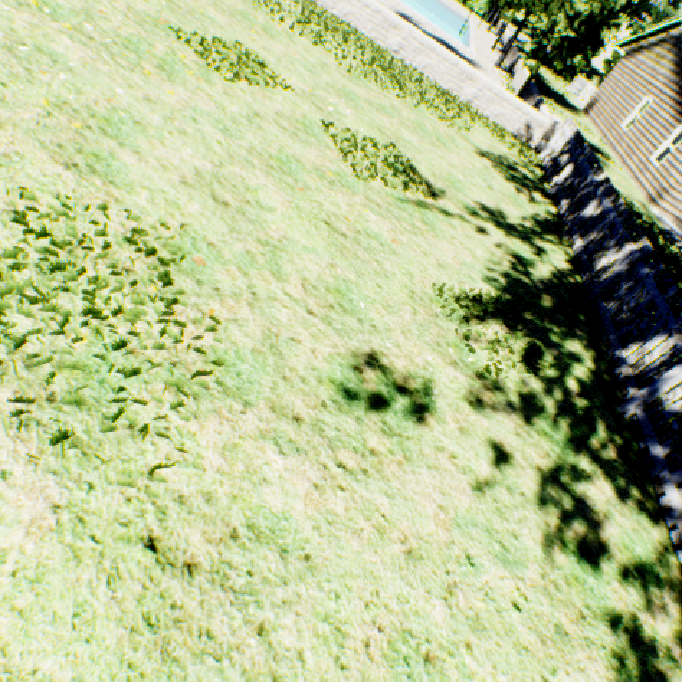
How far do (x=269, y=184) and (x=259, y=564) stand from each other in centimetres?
429

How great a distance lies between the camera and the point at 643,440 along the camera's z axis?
16.9 ft

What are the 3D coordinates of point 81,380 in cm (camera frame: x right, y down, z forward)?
(-160, 25, 305)

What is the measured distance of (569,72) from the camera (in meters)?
36.5

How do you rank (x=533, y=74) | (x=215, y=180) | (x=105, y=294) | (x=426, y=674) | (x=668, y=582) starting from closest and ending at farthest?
(x=426, y=674) < (x=105, y=294) < (x=668, y=582) < (x=215, y=180) < (x=533, y=74)

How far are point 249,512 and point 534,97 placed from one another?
1814 centimetres

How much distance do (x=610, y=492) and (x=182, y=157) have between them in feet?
18.8

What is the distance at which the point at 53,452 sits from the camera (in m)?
2.70

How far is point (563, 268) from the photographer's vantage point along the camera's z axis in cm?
816

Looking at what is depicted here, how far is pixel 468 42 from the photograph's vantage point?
25.6 meters

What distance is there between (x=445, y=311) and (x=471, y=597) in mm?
3159

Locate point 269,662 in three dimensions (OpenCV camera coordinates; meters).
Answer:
(-0.36, 1.68, 2.40)

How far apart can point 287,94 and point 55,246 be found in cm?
539

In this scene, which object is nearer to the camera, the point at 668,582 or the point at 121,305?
the point at 121,305

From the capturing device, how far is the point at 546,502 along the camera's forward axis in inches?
157

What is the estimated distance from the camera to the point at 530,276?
7.22 m

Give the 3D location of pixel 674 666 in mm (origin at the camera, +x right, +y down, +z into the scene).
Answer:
(2664, 2607, 3353)

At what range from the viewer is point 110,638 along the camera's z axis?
224cm

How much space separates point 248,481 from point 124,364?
1130 millimetres

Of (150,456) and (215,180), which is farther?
(215,180)

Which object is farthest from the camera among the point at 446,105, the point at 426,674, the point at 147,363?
the point at 446,105

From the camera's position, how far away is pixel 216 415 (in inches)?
128

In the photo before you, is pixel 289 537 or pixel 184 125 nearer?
pixel 289 537
